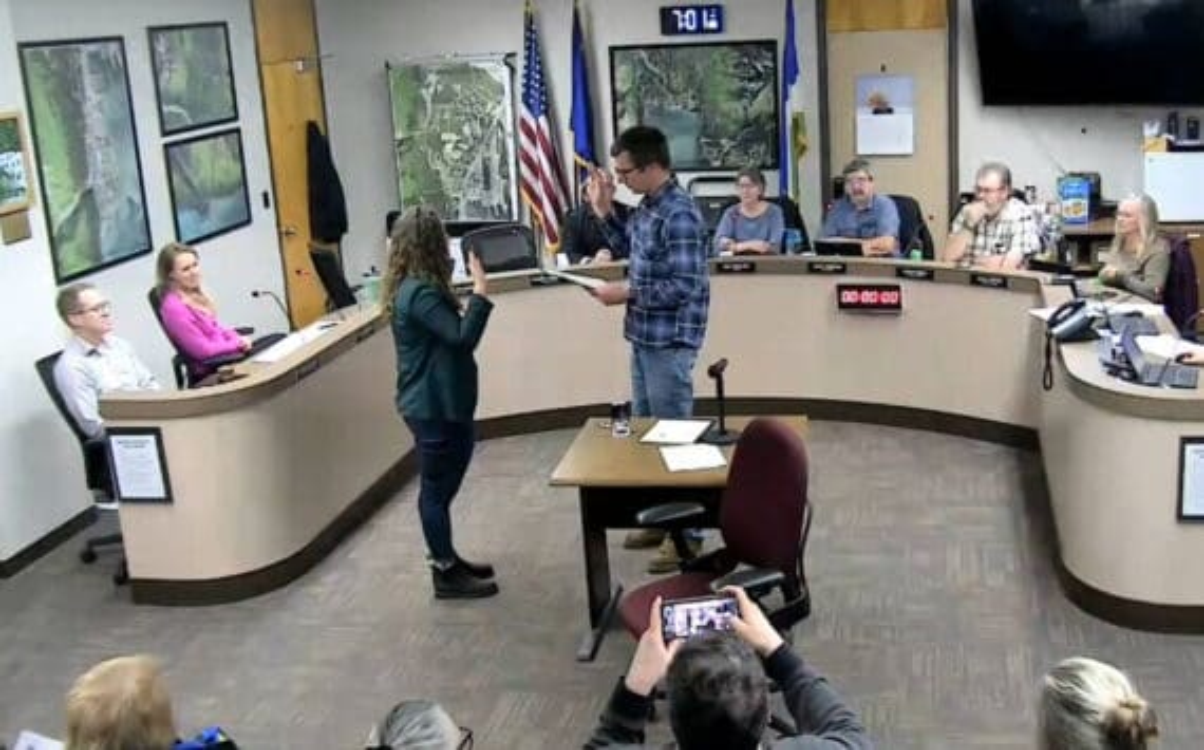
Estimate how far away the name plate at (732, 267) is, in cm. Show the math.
Endpoints: (714, 267), (755, 267)
True span ~ 20.9 cm
Apparent span = 755 - 714 = 41 px
Focal length ~ 1430 px
Distance from the camera = focal length * true span / apparent span = 1430 * 20.9 / 41 = 729.0 cm
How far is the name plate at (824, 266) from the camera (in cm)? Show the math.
Endpoints: (807, 267), (847, 268)
True span ~ 19.9 cm
Apparent span = sqrt((847 - 807)**2 + (268 - 267)**2) = 40 px
Distance from the camera = focal length * true span / apparent span = 1430 * 19.9 / 40 = 711.4 cm
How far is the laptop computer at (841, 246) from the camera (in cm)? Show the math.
Endpoints: (813, 246), (862, 247)
True span ~ 24.5 cm
Apparent span = sqrt((862 - 813)**2 + (247 - 246)**2) = 49 px
Distance from the camera = focal length * true span / apparent span = 1430 * 24.5 / 49 = 715.0 cm
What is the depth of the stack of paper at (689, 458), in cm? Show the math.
Endpoints: (661, 459), (724, 455)
True span ~ 21.1 cm
Apparent span = sqrt((724 - 661)**2 + (459 - 455)**2) = 63 px
Distance from the camera = focal length * true span / apparent span = 1430 * 21.1 / 63 = 478.9 cm
